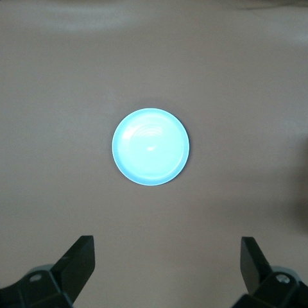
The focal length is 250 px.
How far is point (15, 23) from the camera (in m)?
0.613
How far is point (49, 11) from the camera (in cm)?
61.0
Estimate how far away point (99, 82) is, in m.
0.614
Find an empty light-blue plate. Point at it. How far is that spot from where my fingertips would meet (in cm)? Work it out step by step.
Where the fingertips would meet: at (167, 250), depth ~ 16.4 cm
Empty light-blue plate: at (150, 146), depth ~ 61.2 cm
Ahead = object depth - fingertip depth = 61.2 - 16.4 = 44.8 cm
Right of the fingertips ~ -6.9 cm
Down from the fingertips ~ -8.7 cm
Distance = sqrt(ahead**2 + right**2 + down**2) = sqrt(44.8**2 + (-6.9)**2 + (-8.7)**2) = 46.2 cm
